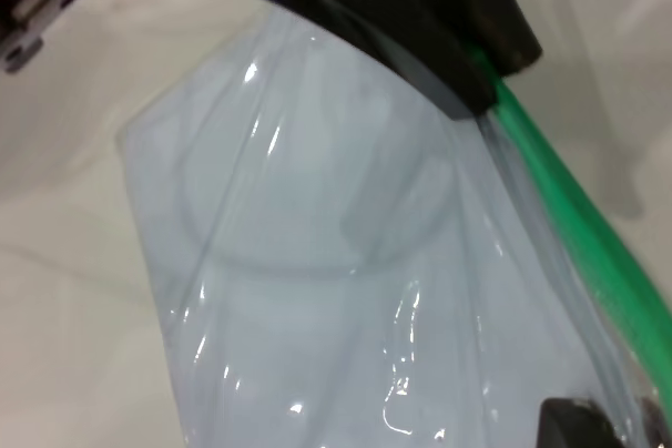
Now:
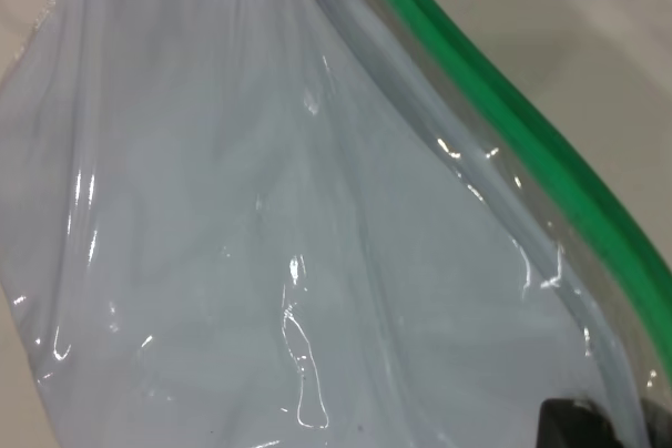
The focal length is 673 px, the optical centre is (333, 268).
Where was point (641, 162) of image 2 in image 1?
out of view
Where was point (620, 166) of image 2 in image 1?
out of view
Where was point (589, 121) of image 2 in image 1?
out of view
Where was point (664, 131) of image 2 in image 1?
out of view
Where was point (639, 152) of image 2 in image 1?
out of view
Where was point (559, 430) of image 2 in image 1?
on the gripper
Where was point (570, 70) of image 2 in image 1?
out of view
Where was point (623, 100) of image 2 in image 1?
out of view
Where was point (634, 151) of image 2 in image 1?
out of view
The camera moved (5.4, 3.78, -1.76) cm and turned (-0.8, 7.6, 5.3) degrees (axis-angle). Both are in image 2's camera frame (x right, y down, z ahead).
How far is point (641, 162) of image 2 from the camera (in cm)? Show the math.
Same point in image 1: out of view, so can't triangulate
Depth by eye ≈ 20.3 cm
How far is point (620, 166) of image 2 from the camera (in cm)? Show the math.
Same point in image 1: out of view, so can't triangulate
Depth by eye ≈ 20.5 cm
